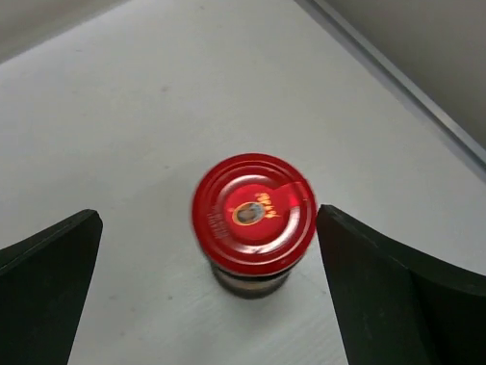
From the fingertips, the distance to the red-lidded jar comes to 2.1 inches.
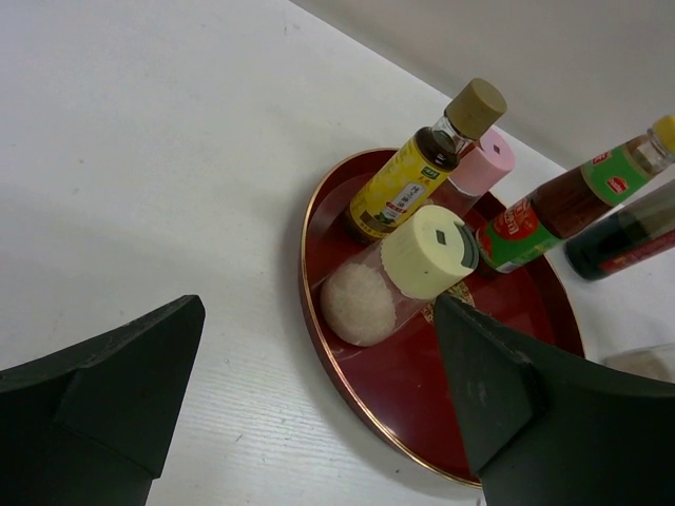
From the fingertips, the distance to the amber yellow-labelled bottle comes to 6.4 inches.
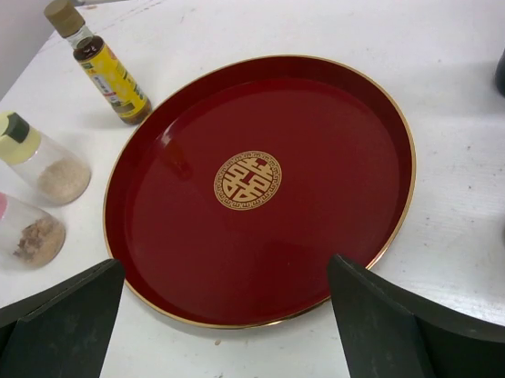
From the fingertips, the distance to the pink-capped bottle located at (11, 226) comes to 11.7 inches.
